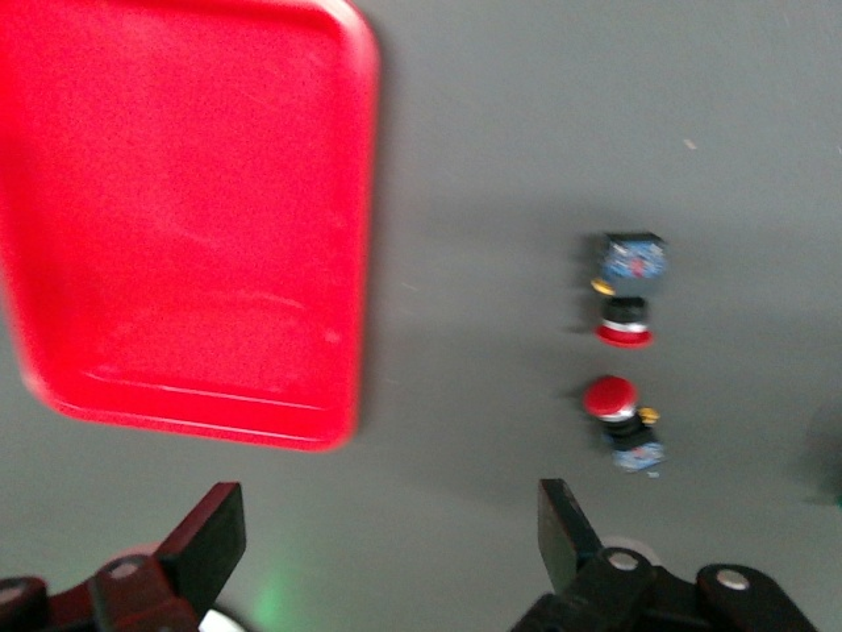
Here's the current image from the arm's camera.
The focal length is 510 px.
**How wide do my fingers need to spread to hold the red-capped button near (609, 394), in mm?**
41

